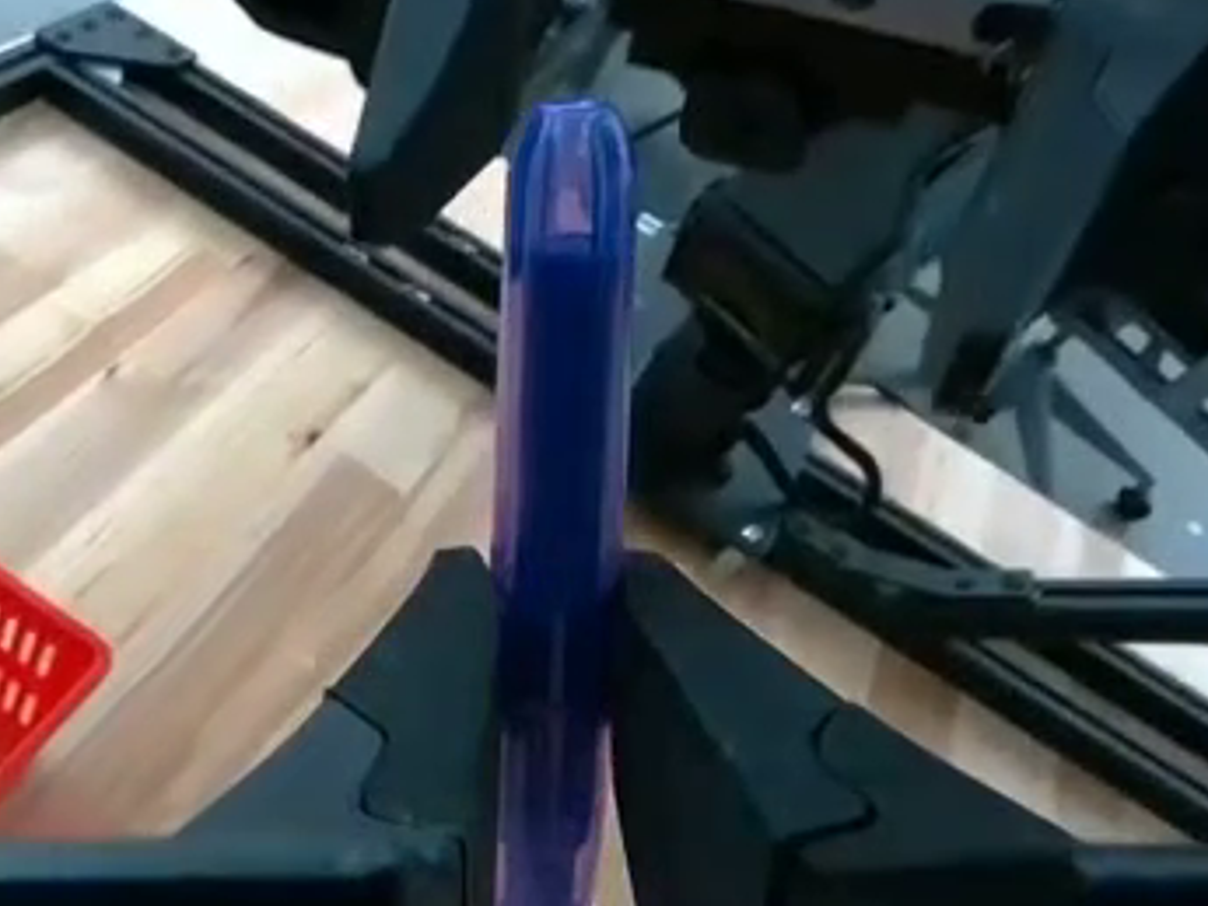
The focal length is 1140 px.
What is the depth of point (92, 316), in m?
0.49
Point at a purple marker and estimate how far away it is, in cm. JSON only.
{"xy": [565, 480], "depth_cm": 9.3}
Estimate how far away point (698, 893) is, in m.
0.08
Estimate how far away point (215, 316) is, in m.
0.52
